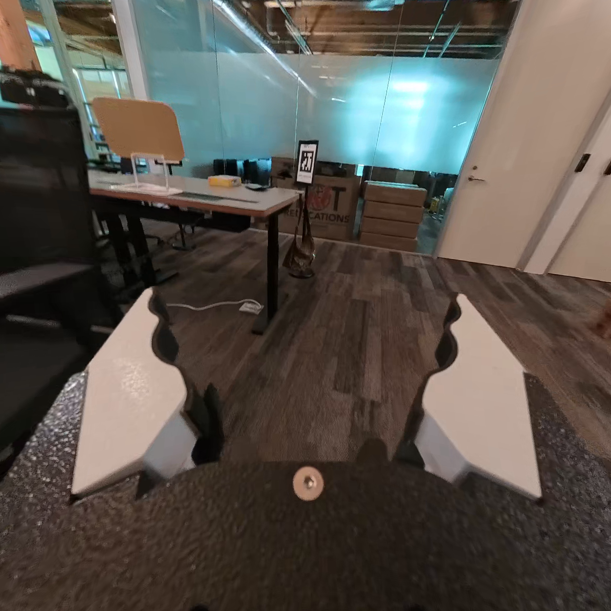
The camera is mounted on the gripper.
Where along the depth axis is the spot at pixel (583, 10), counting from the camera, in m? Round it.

2.06 metres

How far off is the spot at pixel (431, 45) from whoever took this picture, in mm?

2385 millimetres

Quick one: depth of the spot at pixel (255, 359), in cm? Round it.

146 centimetres

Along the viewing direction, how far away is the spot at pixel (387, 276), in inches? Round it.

103 inches

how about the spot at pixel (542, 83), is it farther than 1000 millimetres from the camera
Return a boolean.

True

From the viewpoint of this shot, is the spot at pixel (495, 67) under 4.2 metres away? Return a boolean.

True

